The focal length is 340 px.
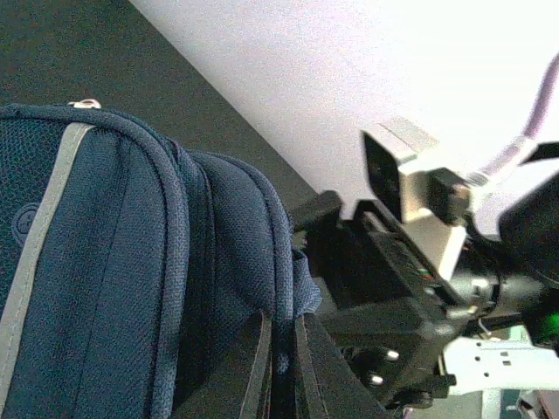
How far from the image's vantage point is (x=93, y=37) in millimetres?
514

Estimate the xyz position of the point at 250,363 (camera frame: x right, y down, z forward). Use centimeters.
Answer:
(-0.6, 2.8, 6.3)

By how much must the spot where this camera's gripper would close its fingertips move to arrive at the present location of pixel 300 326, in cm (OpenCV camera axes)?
(0.4, -0.7, -1.6)

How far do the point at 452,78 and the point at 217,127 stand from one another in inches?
14.95

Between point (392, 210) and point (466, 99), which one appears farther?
point (466, 99)

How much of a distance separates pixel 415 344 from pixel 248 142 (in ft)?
1.711

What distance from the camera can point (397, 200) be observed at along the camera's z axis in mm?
164

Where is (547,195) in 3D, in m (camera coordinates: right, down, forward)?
(0.142, -0.009, 0.180)

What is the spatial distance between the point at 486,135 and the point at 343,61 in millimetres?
260

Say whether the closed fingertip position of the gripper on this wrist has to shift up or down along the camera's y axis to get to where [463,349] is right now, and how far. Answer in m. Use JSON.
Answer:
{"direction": "down", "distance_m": 0.132}

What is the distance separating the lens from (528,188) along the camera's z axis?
58.1cm

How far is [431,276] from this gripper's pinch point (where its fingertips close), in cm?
11.0

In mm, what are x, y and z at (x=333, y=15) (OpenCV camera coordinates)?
(79, -296, 510)

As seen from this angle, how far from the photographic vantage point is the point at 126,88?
0.509 m

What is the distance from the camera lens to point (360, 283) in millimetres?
204

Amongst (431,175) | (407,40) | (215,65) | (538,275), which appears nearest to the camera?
(431,175)

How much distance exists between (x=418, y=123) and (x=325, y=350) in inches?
22.59

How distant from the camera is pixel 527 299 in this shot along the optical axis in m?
0.212

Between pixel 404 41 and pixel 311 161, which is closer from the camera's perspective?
pixel 404 41

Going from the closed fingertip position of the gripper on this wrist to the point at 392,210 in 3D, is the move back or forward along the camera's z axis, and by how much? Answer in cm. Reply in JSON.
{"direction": "forward", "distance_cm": 8.0}

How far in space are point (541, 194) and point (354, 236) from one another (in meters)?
0.104

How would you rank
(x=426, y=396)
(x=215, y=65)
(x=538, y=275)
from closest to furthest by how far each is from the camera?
(x=538, y=275) → (x=426, y=396) → (x=215, y=65)

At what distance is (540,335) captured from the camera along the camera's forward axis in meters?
0.227

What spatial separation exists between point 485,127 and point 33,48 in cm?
66.2

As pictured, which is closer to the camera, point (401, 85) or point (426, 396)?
point (426, 396)

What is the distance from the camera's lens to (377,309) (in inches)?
6.11

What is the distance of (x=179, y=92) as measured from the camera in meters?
0.572
